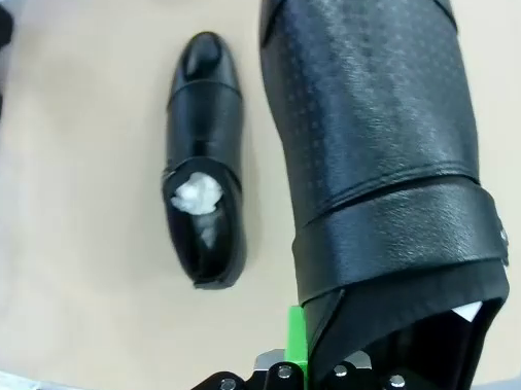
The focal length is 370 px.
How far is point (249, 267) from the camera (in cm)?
42.6
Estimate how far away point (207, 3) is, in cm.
38.4
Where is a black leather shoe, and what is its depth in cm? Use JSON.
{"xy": [201, 187], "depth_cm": 33.0}
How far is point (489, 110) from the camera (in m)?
0.41
